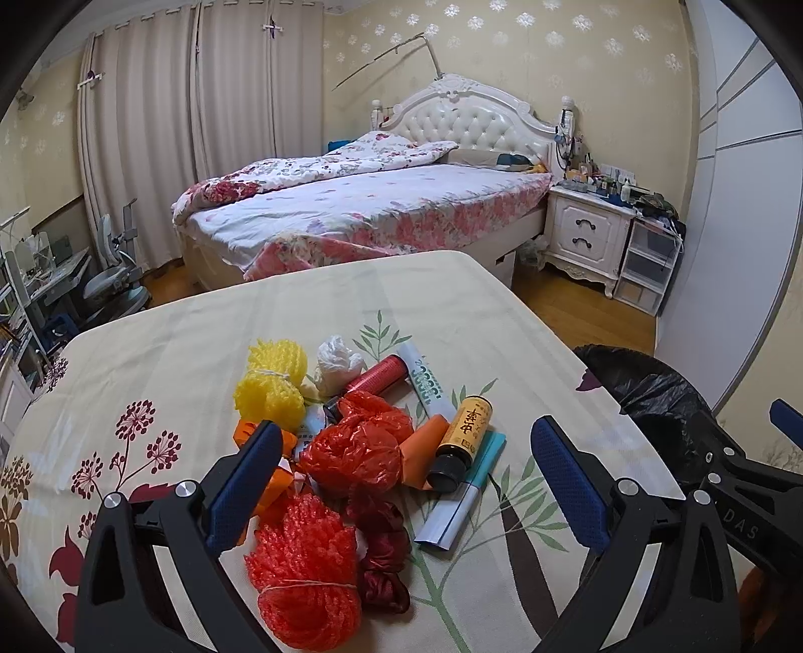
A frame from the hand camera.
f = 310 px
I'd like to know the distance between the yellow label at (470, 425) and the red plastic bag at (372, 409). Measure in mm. 63 mm
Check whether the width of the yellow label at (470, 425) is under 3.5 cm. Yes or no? Yes
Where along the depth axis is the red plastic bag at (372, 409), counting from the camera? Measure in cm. 19.4 cm
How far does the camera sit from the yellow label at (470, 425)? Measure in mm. 186 mm
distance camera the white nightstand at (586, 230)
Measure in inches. 58.7 in
